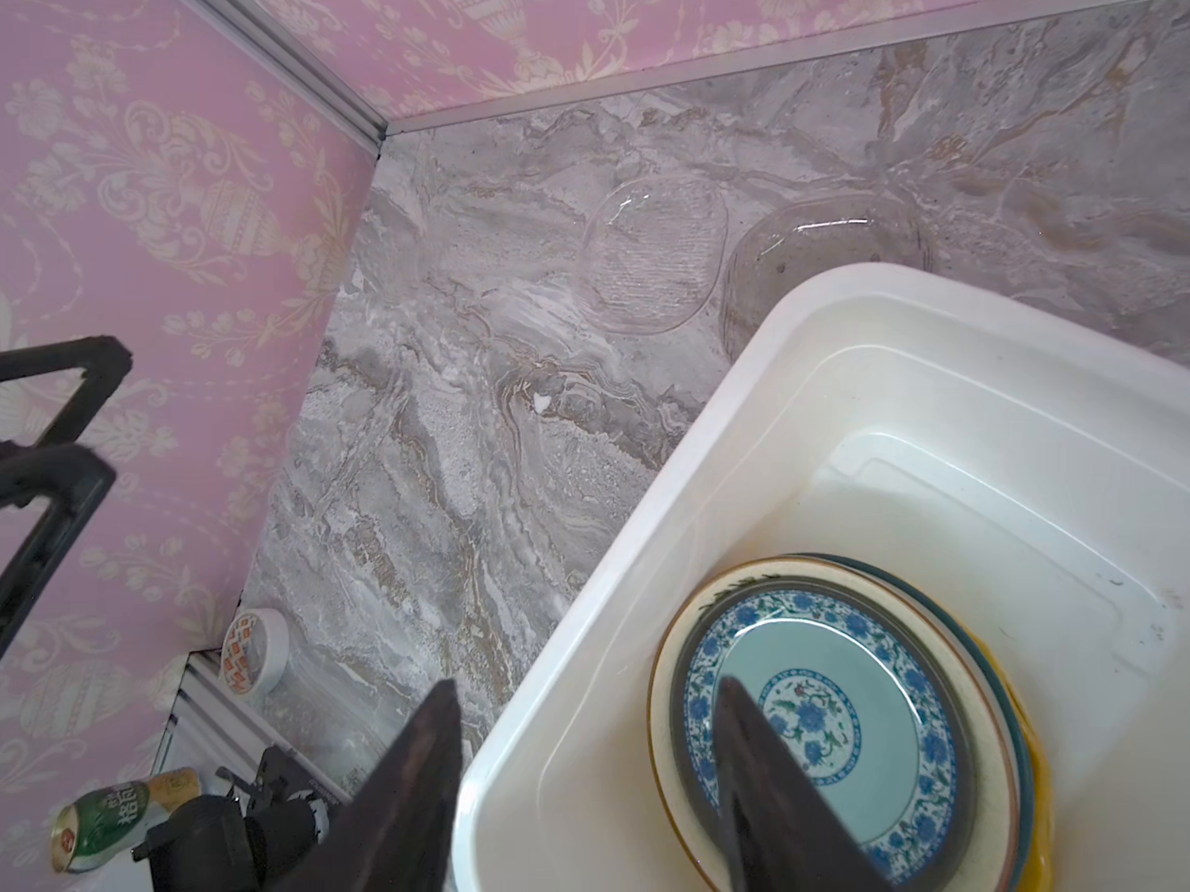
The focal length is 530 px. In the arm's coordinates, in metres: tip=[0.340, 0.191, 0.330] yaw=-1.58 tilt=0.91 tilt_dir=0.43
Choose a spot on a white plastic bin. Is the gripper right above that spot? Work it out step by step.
White plastic bin: pixel (1168, 616)
Spot straight below the gripper: (798, 642)
Gap right in the picture ≈ 0.177 m
Gap up in the picture ≈ 0.015 m
Picture right, in the arm's axes = (cos(yaw), sin(yaw)) = (cos(-1.58), sin(-1.58)) = (-0.009, -1.000)
Picture up, in the arm's axes = (-sin(yaw), cos(yaw)) = (1.000, -0.009)
Move = gap right × picture right + gap up × picture up = 0.177 × (-0.009, -1.000) + 0.015 × (1.000, -0.009) = (0.013, -0.177) m
New position = tip + move = (0.340, 0.191) + (0.013, -0.177) = (0.353, 0.014) m
Distance to move = √(0.013² + (-0.177)²) = 0.177 m
Lined up (within 0.02 m)? 0.177 ≥ 0.02, so no
